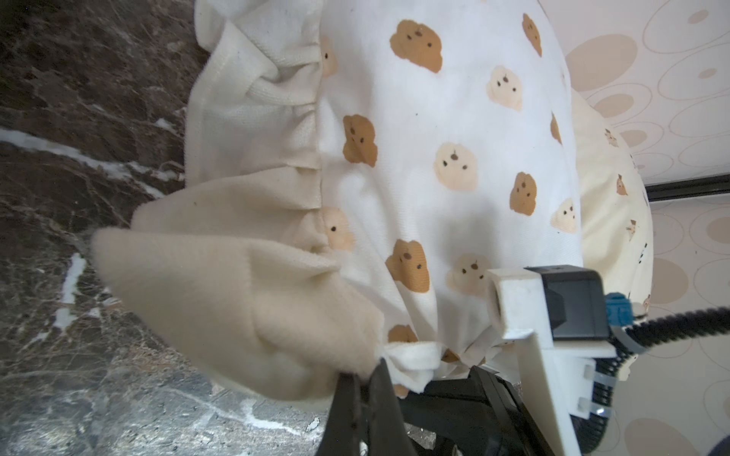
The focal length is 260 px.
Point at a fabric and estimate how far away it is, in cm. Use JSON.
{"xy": [614, 203], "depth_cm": 36.0}
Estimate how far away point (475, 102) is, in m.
0.170
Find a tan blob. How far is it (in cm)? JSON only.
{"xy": [414, 41], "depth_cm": 15.3}
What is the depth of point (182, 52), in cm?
18.1
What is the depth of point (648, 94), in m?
0.466
